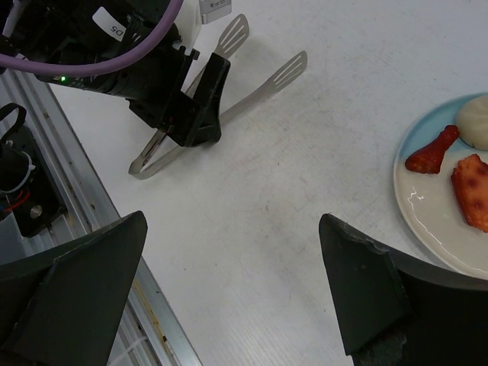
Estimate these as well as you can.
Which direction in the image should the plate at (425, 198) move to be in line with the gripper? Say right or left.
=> Left.
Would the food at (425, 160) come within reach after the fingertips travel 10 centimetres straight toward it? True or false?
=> False.
